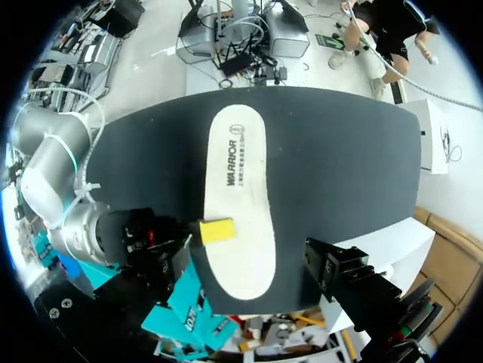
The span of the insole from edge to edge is 7.4 centimetres.
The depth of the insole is 17.9 centimetres.
